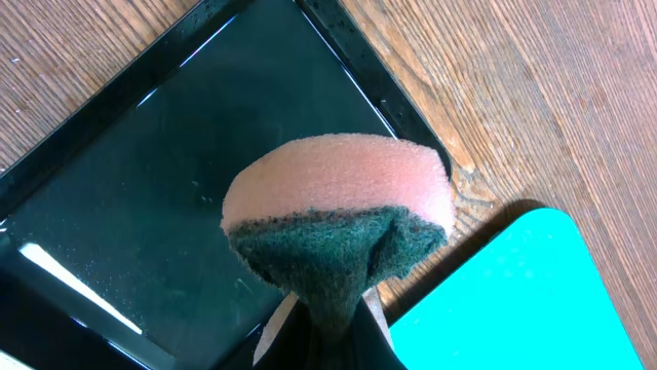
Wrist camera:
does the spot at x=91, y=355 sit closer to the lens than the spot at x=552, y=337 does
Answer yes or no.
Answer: yes
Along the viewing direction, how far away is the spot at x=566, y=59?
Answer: In camera coordinates, the spot at x=566, y=59 has a depth of 28.9 centimetres.
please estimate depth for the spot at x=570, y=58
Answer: The photo places the spot at x=570, y=58 at a depth of 29.0 centimetres.
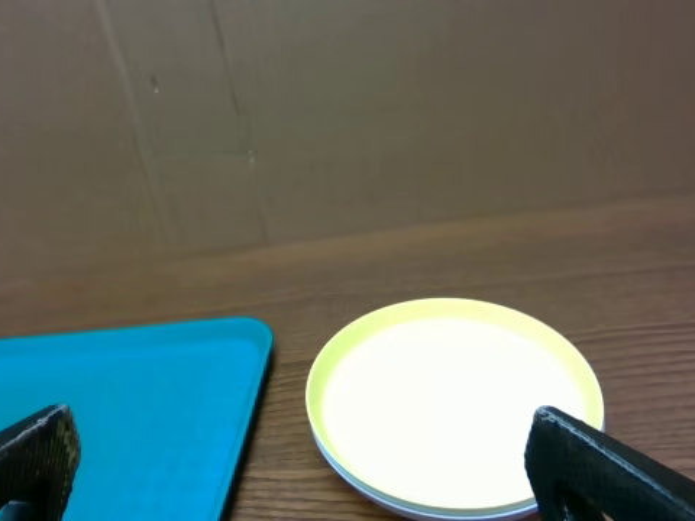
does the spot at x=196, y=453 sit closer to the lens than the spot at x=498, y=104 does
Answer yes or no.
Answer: yes
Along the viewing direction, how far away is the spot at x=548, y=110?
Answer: In camera coordinates, the spot at x=548, y=110 has a depth of 55.0 centimetres.
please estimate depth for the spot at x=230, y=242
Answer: The photo places the spot at x=230, y=242 at a depth of 64.3 centimetres.
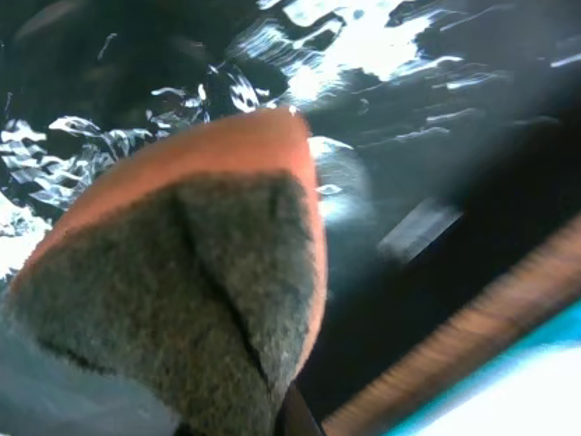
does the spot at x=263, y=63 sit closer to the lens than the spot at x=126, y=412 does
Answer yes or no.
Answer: yes
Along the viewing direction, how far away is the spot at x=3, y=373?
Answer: In camera coordinates, the spot at x=3, y=373 has a depth of 16.2 centimetres.
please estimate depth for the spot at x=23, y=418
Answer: The photo places the spot at x=23, y=418 at a depth of 17.7 centimetres.
